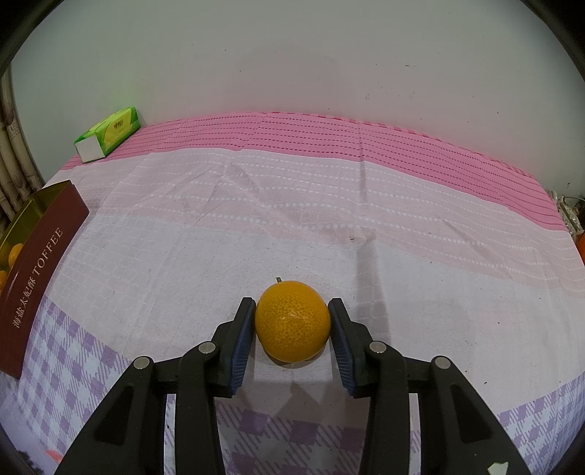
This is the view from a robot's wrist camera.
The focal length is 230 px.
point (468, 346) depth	10 centimeters
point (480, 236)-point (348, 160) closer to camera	Point (480, 236)
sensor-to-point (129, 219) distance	18 centimeters
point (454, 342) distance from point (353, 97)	35 centimeters
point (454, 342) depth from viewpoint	11 centimeters
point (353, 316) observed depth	12 centimeters
